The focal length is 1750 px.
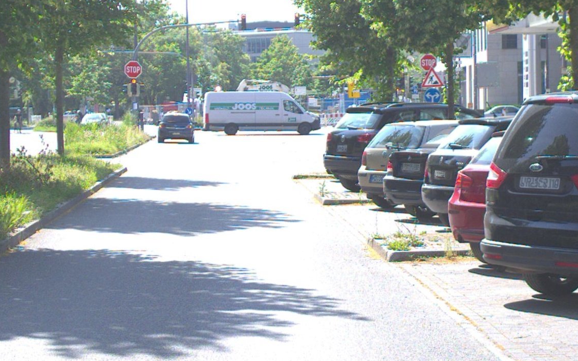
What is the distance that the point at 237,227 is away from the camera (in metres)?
21.7

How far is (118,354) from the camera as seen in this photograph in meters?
10.6

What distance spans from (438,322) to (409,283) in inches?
105

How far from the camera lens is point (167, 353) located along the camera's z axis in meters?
10.6

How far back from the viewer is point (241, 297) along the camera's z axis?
14084 mm

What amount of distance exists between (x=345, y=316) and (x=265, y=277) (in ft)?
9.92

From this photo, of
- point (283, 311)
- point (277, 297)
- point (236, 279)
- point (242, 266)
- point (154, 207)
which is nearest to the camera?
point (283, 311)

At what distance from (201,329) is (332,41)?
3117 cm

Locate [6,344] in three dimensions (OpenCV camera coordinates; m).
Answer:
(-1.77, 1.02, 10.98)

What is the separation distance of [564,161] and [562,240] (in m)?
0.60

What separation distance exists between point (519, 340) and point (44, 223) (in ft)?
35.3

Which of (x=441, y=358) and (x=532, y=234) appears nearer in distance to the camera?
(x=441, y=358)

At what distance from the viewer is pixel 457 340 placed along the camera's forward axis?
11.5m

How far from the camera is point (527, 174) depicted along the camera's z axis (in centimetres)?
1349

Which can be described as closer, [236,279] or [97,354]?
[97,354]

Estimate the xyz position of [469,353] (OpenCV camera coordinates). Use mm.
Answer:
(1114, 1062, 10872)

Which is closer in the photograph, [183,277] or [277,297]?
[277,297]

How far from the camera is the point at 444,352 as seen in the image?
35.9 ft

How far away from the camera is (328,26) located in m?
42.7

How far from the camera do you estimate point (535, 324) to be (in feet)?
40.1

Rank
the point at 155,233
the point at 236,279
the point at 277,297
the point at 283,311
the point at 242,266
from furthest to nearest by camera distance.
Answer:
1. the point at 155,233
2. the point at 242,266
3. the point at 236,279
4. the point at 277,297
5. the point at 283,311

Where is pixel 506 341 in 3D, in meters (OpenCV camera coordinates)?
(1.41, 1.04, 11.39)

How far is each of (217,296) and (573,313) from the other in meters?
2.84
